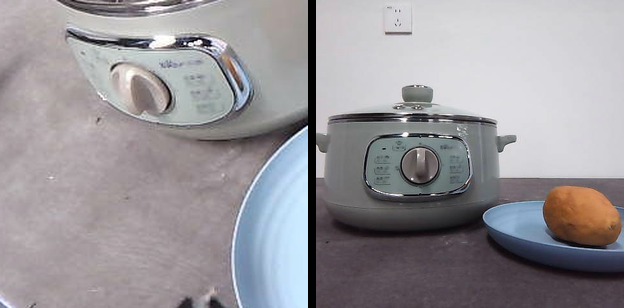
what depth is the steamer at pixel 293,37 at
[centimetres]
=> 31.8 cm
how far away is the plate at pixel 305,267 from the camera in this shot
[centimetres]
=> 33.1 cm
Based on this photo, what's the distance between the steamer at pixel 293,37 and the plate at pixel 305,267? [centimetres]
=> 13.2 cm
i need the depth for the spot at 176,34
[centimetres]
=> 31.3 cm
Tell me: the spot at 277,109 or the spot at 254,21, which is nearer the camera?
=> the spot at 254,21
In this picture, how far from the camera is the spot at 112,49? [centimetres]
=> 33.6 cm
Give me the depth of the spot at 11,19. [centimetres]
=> 60.0 cm
